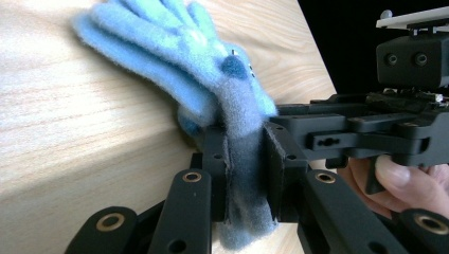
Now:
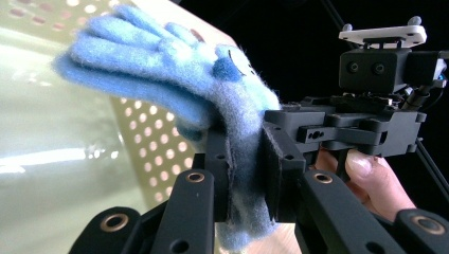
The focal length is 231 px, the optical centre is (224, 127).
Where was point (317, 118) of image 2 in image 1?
moved
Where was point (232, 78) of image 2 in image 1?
moved
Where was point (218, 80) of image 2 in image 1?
moved
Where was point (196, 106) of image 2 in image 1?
moved
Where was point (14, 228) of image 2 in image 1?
out of view
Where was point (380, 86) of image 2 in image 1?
moved
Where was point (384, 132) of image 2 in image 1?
moved
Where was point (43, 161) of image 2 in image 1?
out of view
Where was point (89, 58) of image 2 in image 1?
moved
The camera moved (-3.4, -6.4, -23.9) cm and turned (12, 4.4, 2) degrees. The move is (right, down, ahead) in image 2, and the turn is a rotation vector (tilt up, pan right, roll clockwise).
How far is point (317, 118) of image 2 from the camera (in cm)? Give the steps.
Same point in image 1: it moved, so can't triangulate
Estimated depth ≈ 13.3 cm
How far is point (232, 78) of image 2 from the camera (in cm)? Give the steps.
Same point in image 1: it moved, so can't triangulate
Estimated depth ≈ 8.3 cm
